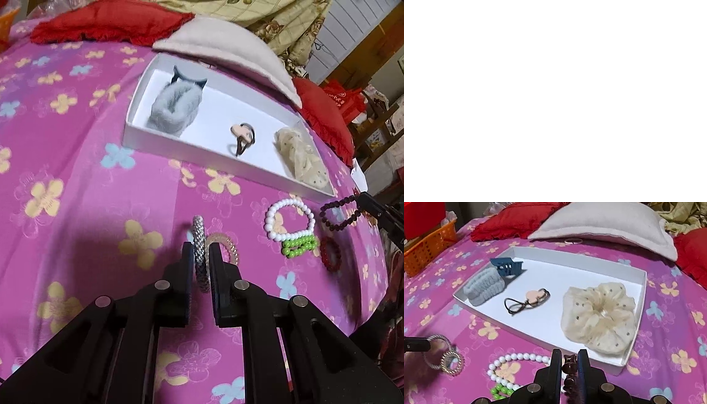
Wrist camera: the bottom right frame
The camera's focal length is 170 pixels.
Looking at the picture, what's the actual width of the cream scrunchie seen at <599, 317> in centimetres? ~10 centimetres
Tell me the distance from the camera to the white tray seen at <643, 292>. Answer in centimetres. ~27 centimetres
Compute the depth of the grey scrunchie seen at <484, 288> in camera coordinates. Answer in centimetres. ~30 centimetres
camera to the cream scrunchie seen at <599, 317> distance pls
Answer in centimetres. ~23 centimetres
How far away from the viewer does the pink charm seen at <532, 295> sit in centimetres? ~30 centimetres
